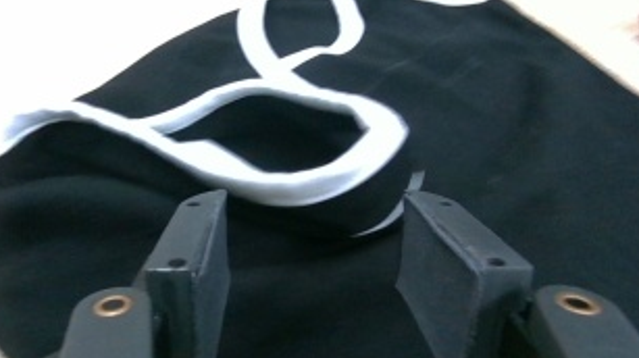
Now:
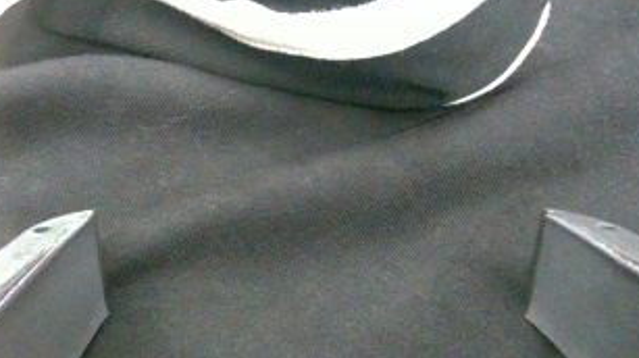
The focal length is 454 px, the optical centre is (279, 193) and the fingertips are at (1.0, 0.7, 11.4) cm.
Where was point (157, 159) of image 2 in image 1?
[129, 260]
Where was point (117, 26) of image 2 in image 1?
[107, 155]
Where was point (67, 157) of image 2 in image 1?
[58, 254]
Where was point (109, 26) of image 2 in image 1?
[100, 154]
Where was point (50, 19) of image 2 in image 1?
[51, 145]
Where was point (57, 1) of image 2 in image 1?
[59, 133]
